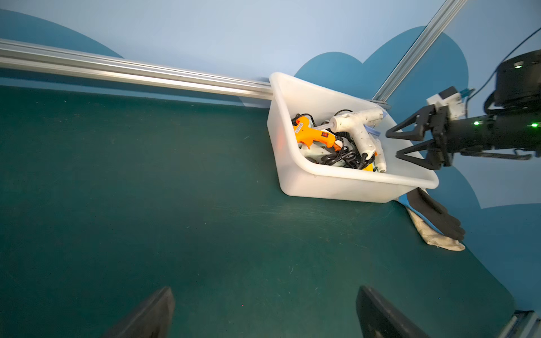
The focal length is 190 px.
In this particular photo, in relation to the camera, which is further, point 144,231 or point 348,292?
point 348,292

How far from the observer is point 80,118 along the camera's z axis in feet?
1.14

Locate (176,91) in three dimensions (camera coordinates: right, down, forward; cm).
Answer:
(-21.4, -19.1, 44.6)

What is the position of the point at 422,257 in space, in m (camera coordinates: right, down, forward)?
(0.360, 0.172, 0.439)

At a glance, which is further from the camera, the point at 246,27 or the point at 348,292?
the point at 246,27

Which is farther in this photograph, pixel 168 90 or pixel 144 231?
pixel 168 90

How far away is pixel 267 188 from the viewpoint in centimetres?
39.9

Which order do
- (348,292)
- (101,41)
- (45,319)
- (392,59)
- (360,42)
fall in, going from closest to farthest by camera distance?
1. (45,319)
2. (348,292)
3. (101,41)
4. (360,42)
5. (392,59)

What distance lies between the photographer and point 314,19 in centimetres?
44.7

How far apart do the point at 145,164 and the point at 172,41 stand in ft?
0.83

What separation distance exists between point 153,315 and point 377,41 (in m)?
0.72

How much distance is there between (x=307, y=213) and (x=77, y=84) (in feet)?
1.71

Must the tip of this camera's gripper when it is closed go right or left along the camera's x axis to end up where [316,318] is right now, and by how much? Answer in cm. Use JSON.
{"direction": "right", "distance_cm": 7.5}

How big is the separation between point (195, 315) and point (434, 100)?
52.1 centimetres

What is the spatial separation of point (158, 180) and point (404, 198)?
586 mm

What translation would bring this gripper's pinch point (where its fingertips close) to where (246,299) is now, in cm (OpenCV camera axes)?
(-3.1, 11.4, 17.9)

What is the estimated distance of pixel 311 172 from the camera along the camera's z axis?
11.94 inches

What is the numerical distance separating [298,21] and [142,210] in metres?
0.49

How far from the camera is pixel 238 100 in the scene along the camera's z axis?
1.679 feet

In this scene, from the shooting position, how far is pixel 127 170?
0.32 m

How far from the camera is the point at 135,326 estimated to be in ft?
0.23

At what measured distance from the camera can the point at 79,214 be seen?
0.27 meters

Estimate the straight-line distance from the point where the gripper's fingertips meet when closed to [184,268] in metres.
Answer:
0.22

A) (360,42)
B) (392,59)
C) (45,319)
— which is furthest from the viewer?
(392,59)

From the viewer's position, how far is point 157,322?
0.08 meters

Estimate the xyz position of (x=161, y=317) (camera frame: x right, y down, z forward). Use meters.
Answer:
(-0.048, 0.059, 0.085)

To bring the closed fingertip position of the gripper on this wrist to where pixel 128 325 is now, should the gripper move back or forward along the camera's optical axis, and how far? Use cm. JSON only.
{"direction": "back", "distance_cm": 2.8}
